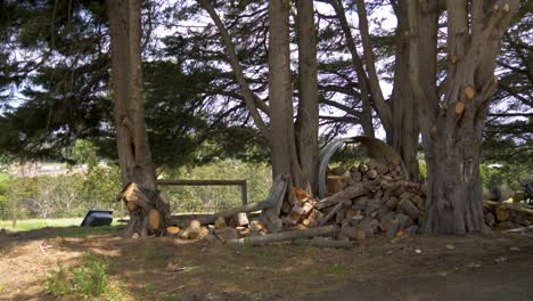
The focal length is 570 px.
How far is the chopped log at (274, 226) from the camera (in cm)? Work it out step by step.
Endpoints: (266, 226), (282, 225)
Physical size ~ 27.3 cm
Apparent size = sqrt((282 - 266)**2 + (226 - 225)**2) = 16 px
Distance = focal length * physical size / apparent size = 570 * 27.3 / 16 = 972.6 cm
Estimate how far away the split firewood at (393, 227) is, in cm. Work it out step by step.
Endpoints: (398, 220), (388, 237)
Physical size ~ 31.8 cm
Apparent size = sqrt((398 - 388)**2 + (237 - 220)**2) = 20 px
Distance = focal length * physical size / apparent size = 570 * 31.8 / 20 = 906.3 cm
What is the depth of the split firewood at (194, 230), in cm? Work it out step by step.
Endpoints: (193, 219), (193, 239)
Physical size ~ 31.8 cm
Apparent size = 239 - 219 = 20 px
Distance = focal length * physical size / apparent size = 570 * 31.8 / 20 = 906.3 cm
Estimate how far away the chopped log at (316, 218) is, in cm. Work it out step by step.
Endpoints: (319, 210), (309, 226)
Physical size ~ 33.6 cm
Apparent size = sqrt((319 - 309)**2 + (226 - 210)**2) = 19 px
Distance = focal length * physical size / apparent size = 570 * 33.6 / 19 = 1008.0 cm
